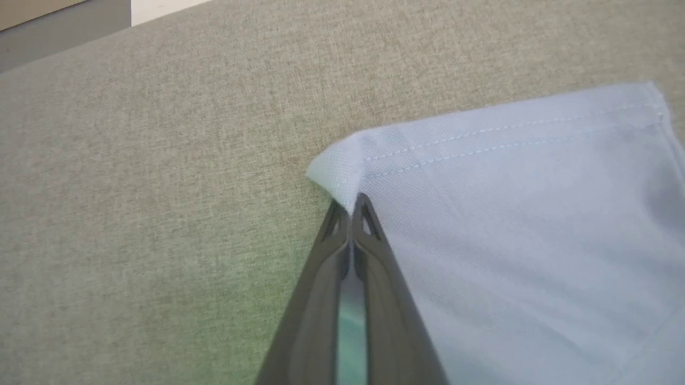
- the spot at (132, 260) camera range: 101 mm.
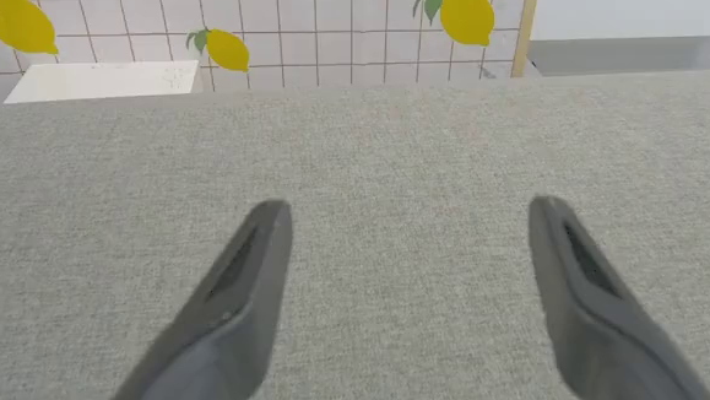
- the lemon-patterned wall at (9, 20) camera range: 732 mm.
